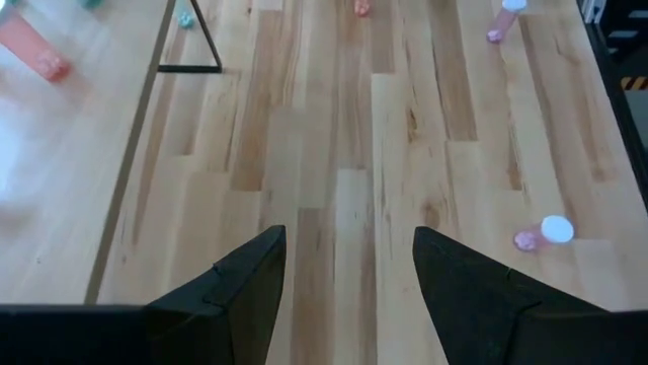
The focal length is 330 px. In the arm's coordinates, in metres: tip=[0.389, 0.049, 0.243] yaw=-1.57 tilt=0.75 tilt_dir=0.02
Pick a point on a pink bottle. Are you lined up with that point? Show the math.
Pink bottle: pixel (552, 232)
Going straight down, the gripper lands at: (342, 298)
Gap right in the image ~ 0.200 m
Gap up in the image ~ 0.054 m
Image right, in the arm's axes = (cos(yaw), sin(yaw)) = (cos(-1.57), sin(-1.57)) = (0.001, -1.000)
Image up, in the arm's axes = (-sin(yaw), cos(yaw)) = (1.000, 0.001)
Move = gap right * image right + gap up * image up = 0.200 * (0.001, -1.000) + 0.054 * (1.000, 0.001) = (0.054, -0.200) m
Goal = tip + move = (0.389, 0.049) + (0.054, -0.200) = (0.443, -0.151) m
Distance to move = sqrt(0.054**2 + (-0.200)**2) = 0.207 m
Lined up (within 0.02 m)? 0.207 >= 0.02, so no
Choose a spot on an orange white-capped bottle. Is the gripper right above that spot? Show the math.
Orange white-capped bottle: pixel (21, 39)
Going straight down, the gripper lands at: (342, 298)
Gap right in the image ~ -0.235 m
Gap up in the image ~ 0.167 m
Image right, in the arm's axes = (cos(yaw), sin(yaw)) = (cos(-1.57), sin(-1.57)) = (0.001, -1.000)
Image up, in the arm's axes = (-sin(yaw), cos(yaw)) = (1.000, 0.001)
Move = gap right * image right + gap up * image up = -0.235 * (0.001, -1.000) + 0.167 * (1.000, 0.001) = (0.167, 0.235) m
Goal = tip + move = (0.389, 0.049) + (0.167, 0.235) = (0.556, 0.284) m
Distance to move = sqrt(0.167**2 + 0.235**2) = 0.288 m
Lined up (within 0.02 m)? 0.288 >= 0.02, so no
